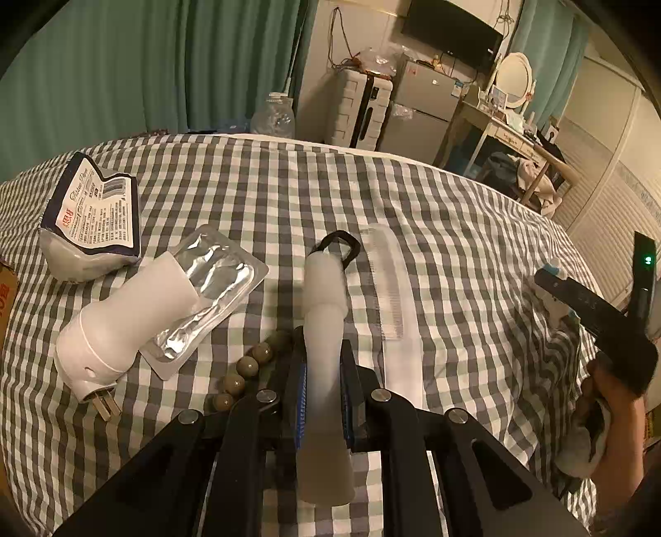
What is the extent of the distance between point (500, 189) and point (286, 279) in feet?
5.192

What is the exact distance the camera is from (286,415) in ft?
0.238

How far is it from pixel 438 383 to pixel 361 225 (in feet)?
0.438

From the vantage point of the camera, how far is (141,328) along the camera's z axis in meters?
0.103

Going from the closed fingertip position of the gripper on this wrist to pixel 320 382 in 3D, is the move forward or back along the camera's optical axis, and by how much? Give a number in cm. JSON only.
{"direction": "back", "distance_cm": 3.2}

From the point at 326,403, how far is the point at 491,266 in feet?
0.667

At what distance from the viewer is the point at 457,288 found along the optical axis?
0.183m

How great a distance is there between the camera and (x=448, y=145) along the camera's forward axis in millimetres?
1437

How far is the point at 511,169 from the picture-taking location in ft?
3.357

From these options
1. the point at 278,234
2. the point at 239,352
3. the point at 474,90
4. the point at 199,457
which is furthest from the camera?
the point at 474,90

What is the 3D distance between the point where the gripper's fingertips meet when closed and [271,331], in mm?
31

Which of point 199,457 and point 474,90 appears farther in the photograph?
point 474,90

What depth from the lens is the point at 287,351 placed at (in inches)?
5.27

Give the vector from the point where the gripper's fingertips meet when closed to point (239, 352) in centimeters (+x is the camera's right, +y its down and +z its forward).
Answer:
(-4.5, 0.4, 0.1)

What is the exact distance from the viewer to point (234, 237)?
0.176m

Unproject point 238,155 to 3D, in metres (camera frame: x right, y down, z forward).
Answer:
(-0.081, -0.124, 0.219)

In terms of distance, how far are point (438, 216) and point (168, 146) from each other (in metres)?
0.280

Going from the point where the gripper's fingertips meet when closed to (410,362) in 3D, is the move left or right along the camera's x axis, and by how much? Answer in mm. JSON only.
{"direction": "right", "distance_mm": 55}

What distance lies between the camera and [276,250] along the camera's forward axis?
0.176 m

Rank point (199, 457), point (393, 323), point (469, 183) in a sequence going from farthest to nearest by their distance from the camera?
point (469, 183), point (393, 323), point (199, 457)

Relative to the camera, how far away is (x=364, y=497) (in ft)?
0.309

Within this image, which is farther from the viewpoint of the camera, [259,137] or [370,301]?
[259,137]

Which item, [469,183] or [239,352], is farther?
[469,183]

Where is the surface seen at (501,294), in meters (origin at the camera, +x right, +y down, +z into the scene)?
(0.167, 0.013, 0.191)

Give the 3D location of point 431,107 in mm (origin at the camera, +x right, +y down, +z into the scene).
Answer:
(634, -996, 1105)

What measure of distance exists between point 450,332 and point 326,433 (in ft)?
0.395

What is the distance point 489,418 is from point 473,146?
1754mm
